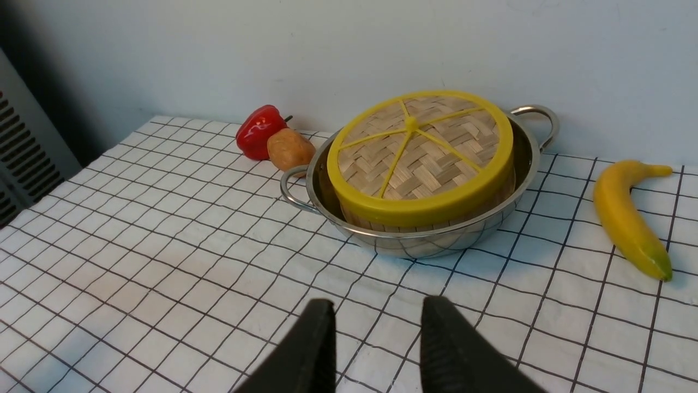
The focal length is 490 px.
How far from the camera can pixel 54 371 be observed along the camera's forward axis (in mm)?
560

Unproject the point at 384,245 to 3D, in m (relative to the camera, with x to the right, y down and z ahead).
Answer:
(0.027, 0.044, 0.540)

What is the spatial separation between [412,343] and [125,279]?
0.401m

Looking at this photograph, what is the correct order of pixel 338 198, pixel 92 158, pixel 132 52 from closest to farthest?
pixel 338 198
pixel 132 52
pixel 92 158

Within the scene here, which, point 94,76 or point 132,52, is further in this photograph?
point 94,76

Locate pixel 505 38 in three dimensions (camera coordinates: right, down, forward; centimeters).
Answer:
(17.7, -20.3, 60.5)

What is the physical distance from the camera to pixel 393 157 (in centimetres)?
56.5

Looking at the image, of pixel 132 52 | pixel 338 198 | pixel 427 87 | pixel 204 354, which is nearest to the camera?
pixel 204 354

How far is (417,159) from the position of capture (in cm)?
55.3

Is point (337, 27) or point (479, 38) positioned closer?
point (479, 38)

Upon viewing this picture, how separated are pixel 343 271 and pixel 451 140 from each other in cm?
19.7

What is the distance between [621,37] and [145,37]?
0.767m

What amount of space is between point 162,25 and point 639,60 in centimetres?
73.6

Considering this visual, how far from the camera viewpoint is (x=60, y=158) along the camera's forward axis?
106.5 centimetres

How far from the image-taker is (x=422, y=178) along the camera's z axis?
538 mm

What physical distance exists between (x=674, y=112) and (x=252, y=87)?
62.2 centimetres

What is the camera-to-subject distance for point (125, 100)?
105.6 cm

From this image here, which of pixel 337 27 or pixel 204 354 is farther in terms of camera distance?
pixel 337 27

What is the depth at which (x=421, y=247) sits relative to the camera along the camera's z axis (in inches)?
20.86

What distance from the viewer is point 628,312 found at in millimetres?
465

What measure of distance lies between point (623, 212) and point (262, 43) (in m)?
0.566

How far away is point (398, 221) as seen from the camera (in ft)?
1.734

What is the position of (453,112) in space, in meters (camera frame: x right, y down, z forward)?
(0.114, -0.112, 0.598)
